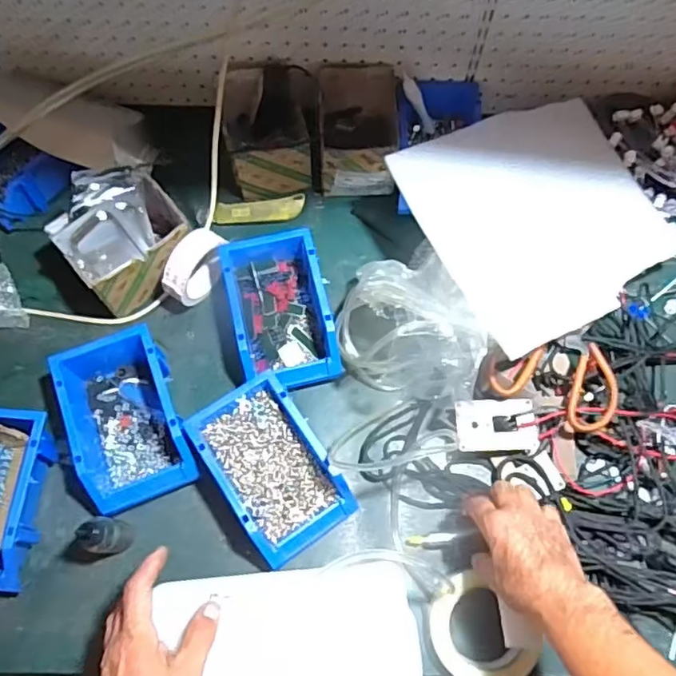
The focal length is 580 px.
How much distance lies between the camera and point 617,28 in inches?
28.51

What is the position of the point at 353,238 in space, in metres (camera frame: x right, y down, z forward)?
(0.022, -0.141, 0.817)

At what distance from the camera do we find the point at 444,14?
27.94 inches

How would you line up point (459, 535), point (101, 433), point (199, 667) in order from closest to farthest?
point (199, 667)
point (459, 535)
point (101, 433)

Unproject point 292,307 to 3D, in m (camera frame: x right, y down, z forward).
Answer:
(-0.058, -0.039, 0.727)

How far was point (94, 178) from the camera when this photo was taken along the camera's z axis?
69.2cm

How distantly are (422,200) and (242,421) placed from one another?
1.084 feet

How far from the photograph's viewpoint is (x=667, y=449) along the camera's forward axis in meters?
0.670

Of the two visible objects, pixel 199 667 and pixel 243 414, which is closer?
pixel 199 667

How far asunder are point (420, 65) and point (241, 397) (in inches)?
19.79

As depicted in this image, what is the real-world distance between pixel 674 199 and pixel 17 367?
90.8 centimetres

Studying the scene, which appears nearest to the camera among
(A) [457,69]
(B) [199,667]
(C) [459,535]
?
(B) [199,667]

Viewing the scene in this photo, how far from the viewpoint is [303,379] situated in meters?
0.696

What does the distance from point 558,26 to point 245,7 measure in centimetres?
39.0

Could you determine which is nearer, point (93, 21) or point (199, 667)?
point (199, 667)

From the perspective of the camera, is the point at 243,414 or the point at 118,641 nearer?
the point at 118,641

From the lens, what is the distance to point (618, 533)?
2.098 feet

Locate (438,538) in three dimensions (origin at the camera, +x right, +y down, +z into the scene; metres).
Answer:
(0.113, 0.226, 0.651)

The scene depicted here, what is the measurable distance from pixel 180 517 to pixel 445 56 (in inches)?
26.84

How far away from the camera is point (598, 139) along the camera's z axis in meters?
0.762

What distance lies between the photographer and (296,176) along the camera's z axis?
797 mm

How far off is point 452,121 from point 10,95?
60.5cm

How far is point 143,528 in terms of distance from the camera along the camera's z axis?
67.0cm
